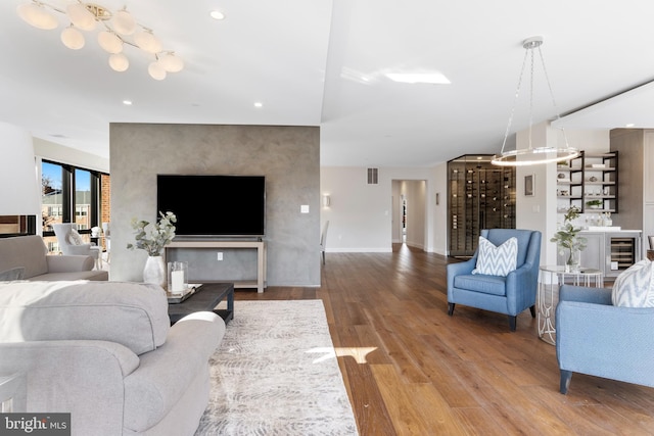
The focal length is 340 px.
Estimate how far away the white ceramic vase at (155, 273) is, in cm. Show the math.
Endpoints: (158, 255), (158, 286)
True size ≈ 25.0 cm
Size in pixels = 286 − 255 = 31 px
Distance = focal length × true size ÷ size in pixels = 340 × 25.0 ÷ 31 = 274.2 cm
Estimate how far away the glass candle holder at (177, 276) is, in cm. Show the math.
Endpoints: (177, 261), (177, 295)
True size ≈ 28.0 cm
Size in pixels = 295 − 261 = 34 px
Distance = focal length × true size ÷ size in pixels = 340 × 28.0 ÷ 34 = 280.0 cm
